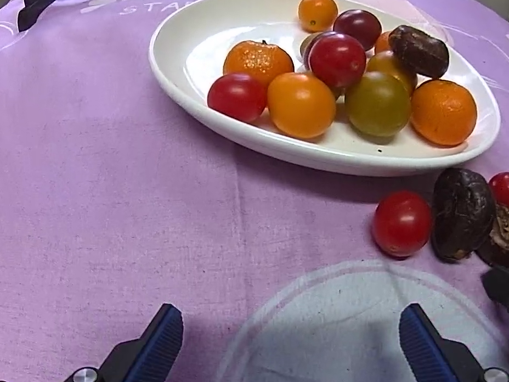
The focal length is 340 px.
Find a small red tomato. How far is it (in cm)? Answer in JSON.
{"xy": [403, 216], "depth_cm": 14.5}
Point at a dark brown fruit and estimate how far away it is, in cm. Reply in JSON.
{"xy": [418, 50], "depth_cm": 17.2}
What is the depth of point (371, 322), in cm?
14.0
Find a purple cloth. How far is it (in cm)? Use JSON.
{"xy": [37, 199], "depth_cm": 14.7}
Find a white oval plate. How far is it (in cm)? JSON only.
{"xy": [190, 45], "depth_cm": 22.3}
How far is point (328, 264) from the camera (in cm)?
15.3
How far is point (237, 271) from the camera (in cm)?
14.5
